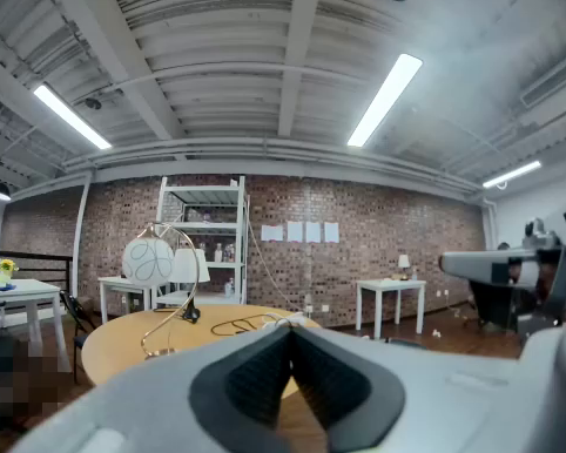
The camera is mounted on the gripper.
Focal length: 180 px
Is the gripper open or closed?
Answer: Closed or nearly closed
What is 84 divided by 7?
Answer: 84 divided by 7 is 12.
Looking at this photo, would you say the spot at pixel (381, 238) is nearer to the camera than the globe lamp at (147, 262)?
Answer: No.
What's the depth to the spot at pixel (172, 149)? (Unit: cm)
Answer: 201 cm.
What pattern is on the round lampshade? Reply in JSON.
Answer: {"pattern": "dark curved, looping lines on white"}
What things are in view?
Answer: There are lamps, tables, a metal shelf unit, papers on a brick wall, cables, yellow flowers, ceiling lights and a gripper.
